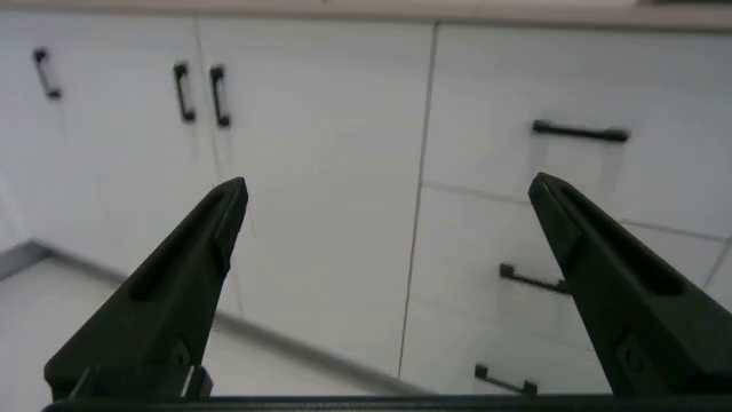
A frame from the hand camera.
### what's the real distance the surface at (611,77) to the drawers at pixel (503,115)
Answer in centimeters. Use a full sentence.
The distance of the surface at (611,77) from the drawers at pixel (503,115) is about 11.9 cm.

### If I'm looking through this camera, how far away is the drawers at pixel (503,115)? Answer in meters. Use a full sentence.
The camera is separated from the drawers at pixel (503,115) by 0.483 m.

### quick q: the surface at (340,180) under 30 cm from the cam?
No.

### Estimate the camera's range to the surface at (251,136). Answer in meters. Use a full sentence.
The surface at (251,136) lies at roughly 0.657 m from the camera.

